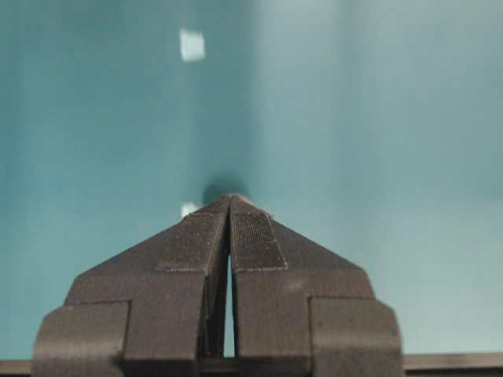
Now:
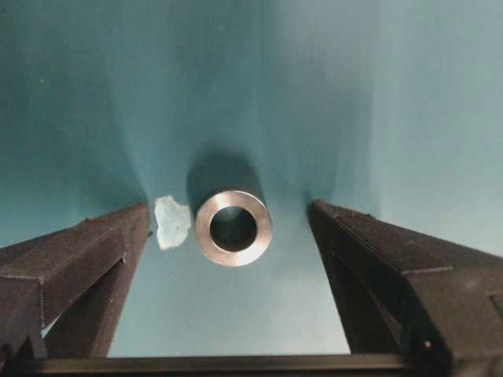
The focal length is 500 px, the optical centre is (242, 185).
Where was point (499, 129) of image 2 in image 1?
[396, 129]
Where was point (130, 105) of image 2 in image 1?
[176, 122]
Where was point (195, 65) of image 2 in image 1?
[213, 98]
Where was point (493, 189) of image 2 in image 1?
[398, 167]
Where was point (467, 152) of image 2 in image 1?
[378, 144]
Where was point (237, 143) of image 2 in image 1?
[239, 143]
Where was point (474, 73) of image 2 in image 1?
[376, 97]
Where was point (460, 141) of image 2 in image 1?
[374, 138]
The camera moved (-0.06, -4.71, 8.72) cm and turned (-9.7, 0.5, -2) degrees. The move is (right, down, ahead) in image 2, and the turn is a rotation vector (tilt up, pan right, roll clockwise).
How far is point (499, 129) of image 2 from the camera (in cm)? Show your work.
Same point in image 1: (396, 129)
Lens distortion: small
Without the rotation = (396, 129) rotated by (9.7, -0.5, 2) degrees = (400, 47)
Shift in x = 400 − 499 = -99 px
Pixels from centre = 400 − 242 = 158 px
Depth = (focal length × move right − pixels from centre × move ahead) ÷ shift = (500 × (-0.06) − 158 × 8.72) ÷ (-99) = (-30 − 1377.76) ÷ (-99) = -1407.76 ÷ (-99) = 14.2 cm
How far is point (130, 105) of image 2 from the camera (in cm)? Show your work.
Same point in image 1: (176, 122)
Lens distortion: small
Without the rotation = (176, 122) rotated by (9.7, -0.5, 2) degrees = (173, 31)
Shift in y = 31 − 105 = -74 px
Pixels from centre = 31 − 185 = -154 px
Depth = (focal length × move down − pixels from centre × move ahead) ÷ shift = (500 × (-4.71) − (-154) × 8.72) ÷ (-74) = (-2355 − (-1342.88)) ÷ (-74) = -1012.12 ÷ (-74) = 13.7 cm
